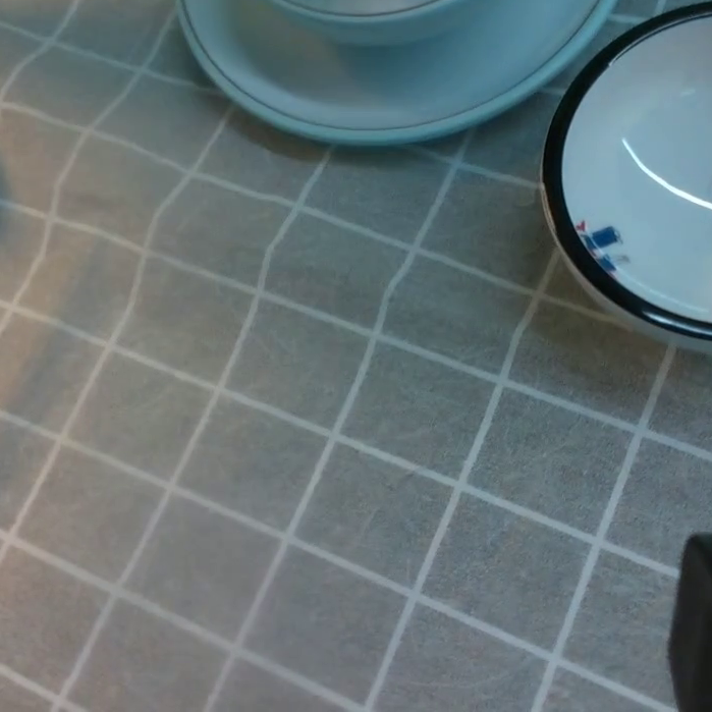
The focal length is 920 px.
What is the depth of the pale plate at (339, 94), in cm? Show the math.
Physical span ≈ 14.6 cm
Edges: (199, 61), (570, 61)
Span in pixels = 570 − 199 = 371 px
Distance from the camera = focal length × physical span / span in pixels = 920 × 14.6 / 371 = 36.2 cm
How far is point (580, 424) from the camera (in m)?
0.311
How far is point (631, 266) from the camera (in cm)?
28.8
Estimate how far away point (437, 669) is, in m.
0.296
